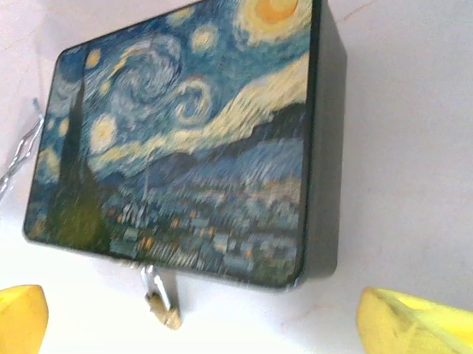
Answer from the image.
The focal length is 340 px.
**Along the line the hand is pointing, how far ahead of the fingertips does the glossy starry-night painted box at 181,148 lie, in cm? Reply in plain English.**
Measured along the approach axis, the fingertips are short of the glossy starry-night painted box at 181,148 by 12.5 centimetres.

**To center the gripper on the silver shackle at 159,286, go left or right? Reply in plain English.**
Aligning the TCP with the silver shackle at 159,286 requires a shift to the left.

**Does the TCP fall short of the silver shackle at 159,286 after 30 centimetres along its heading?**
no

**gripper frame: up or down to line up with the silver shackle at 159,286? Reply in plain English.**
In the tool frame, the vertical direction toward the silver shackle at 159,286 is down.

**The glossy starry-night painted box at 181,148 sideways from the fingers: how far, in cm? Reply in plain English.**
Laterally, the glossy starry-night painted box at 181,148 lies away from the gripper tips by 1.2 centimetres to the left.

